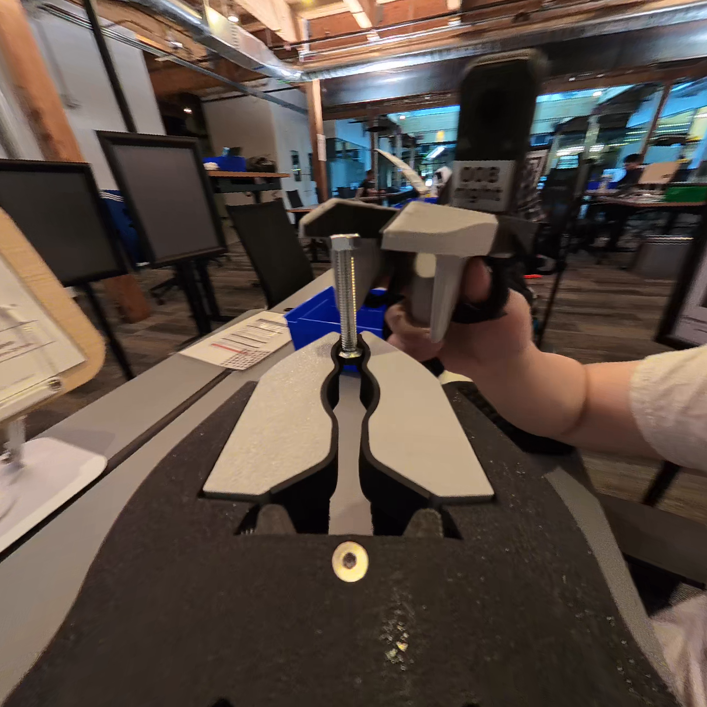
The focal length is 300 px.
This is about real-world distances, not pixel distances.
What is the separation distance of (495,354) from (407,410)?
0.575 feet

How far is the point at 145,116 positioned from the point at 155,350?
14.719ft

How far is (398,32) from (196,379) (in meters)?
6.513

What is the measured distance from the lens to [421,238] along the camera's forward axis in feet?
0.335

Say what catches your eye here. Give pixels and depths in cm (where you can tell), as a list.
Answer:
- blue bin [317, 321]
- silver nut [349, 352]: 11.6 cm
- long silver bolt [346, 291]: 10.5 cm
- printed sheet [245, 340]: 71.4 cm
- grey table [115, 413]: 49.2 cm

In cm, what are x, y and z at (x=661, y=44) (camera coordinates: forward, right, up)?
(393.1, 407.8, 410.2)

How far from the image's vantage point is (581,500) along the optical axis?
0.332 metres

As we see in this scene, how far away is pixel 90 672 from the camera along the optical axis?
0.125 ft

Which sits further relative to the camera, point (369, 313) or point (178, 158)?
point (178, 158)

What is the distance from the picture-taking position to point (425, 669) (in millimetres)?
39

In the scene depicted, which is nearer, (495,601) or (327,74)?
(495,601)

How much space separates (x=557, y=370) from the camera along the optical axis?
1.028 ft

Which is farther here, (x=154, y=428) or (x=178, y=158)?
(x=178, y=158)

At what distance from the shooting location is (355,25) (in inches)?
186.55

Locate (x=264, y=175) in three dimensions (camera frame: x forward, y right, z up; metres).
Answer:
(2.552, -0.765, 1.529)

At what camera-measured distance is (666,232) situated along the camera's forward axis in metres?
3.499

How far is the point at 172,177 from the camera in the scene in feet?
2.665

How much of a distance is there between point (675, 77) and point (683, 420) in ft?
25.500
